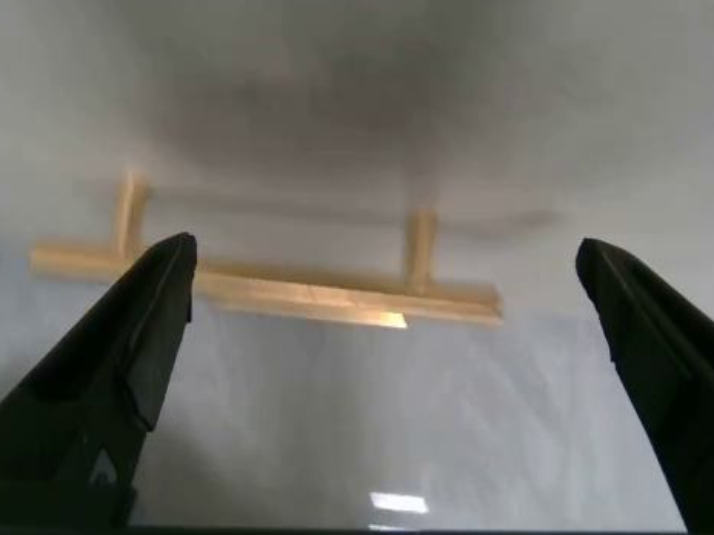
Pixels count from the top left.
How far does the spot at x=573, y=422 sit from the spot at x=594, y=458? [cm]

5.0 cm.

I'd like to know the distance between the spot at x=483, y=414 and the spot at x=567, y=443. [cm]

10.3 cm.

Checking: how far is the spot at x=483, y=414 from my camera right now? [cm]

58.6 cm.

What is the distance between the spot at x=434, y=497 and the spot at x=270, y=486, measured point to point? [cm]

19.0 cm.

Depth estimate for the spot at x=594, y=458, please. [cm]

58.6 cm.

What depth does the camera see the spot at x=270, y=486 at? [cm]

57.9 cm.

